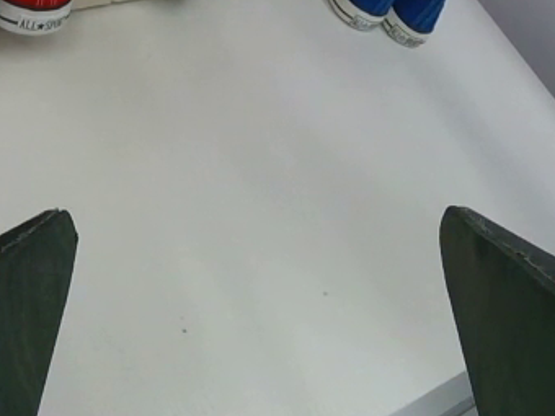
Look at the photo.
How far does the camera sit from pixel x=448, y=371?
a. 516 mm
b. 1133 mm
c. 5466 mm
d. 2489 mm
a. 516 mm
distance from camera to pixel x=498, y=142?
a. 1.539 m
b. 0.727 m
b. 0.727 m
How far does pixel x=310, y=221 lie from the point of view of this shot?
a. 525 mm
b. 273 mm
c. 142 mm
a. 525 mm
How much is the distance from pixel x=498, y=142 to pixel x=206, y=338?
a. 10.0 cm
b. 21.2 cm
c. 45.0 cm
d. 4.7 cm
c. 45.0 cm
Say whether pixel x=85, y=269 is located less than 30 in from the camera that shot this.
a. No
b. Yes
b. Yes
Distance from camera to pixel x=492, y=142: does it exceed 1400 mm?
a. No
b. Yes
a. No
